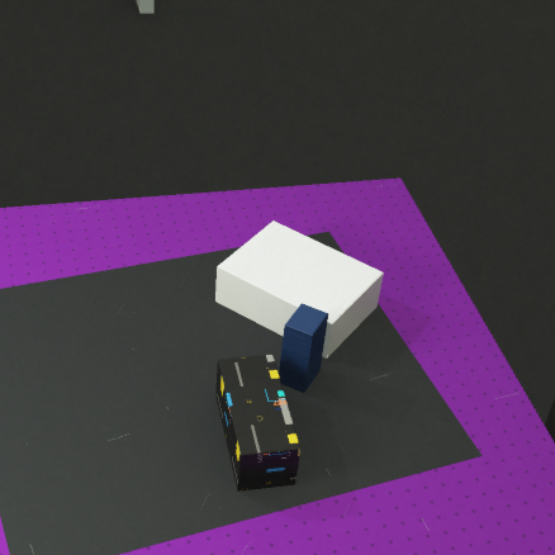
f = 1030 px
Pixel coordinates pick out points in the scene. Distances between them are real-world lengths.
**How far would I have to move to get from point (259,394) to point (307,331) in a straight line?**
around 67 mm

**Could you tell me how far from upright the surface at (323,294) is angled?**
around 90 degrees

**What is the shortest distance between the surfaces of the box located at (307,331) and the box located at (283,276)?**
around 16 mm

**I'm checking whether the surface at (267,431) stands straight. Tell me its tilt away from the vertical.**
around 90 degrees

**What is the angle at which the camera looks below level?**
around 39 degrees

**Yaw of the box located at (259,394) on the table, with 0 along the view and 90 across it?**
around 16 degrees

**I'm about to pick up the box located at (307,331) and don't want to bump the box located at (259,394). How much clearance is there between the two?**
around 13 mm

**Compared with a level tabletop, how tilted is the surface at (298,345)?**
around 90 degrees

